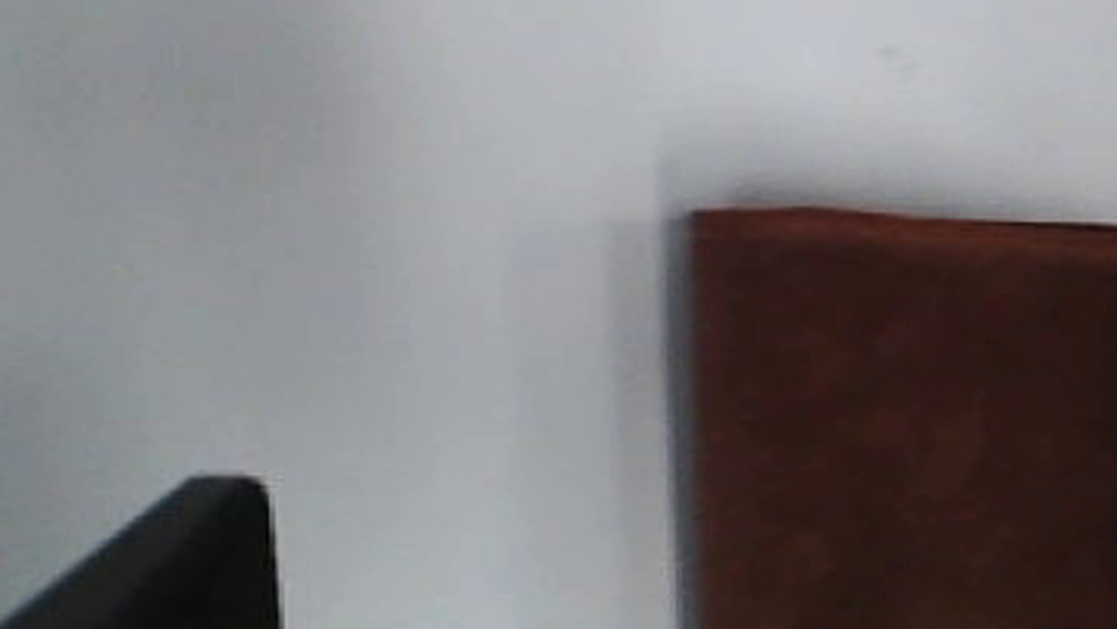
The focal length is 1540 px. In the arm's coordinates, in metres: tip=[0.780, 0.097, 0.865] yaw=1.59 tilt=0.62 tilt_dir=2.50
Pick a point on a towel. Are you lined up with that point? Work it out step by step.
Towel: pixel (1087, 593)
Spot straight below the gripper: (340, 463)
Error right in the picture ≈ 0.141 m
Error up in the picture ≈ -0.027 m
Picture right, in the arm's axes = (cos(yaw), sin(yaw)) = (cos(1.59), sin(1.59)) = (-0.019, 1.000)
Picture up, in the arm's axes = (-sin(yaw), cos(yaw)) = (-1.000, -0.019)
Move = error right · picture right + error up · picture up = 0.141 · (-0.019, 1.000) + (-0.027) · (-1.000, -0.019) = (0.024, 0.142) m
Goal = tip + move = (0.780, 0.097) + (0.024, 0.142) = (0.804, 0.239) m
Length of the move = √(0.024² + 0.142²) = 0.144 m
Lined up (within 0.02 m)? 0.144 ≥ 0.02, so no
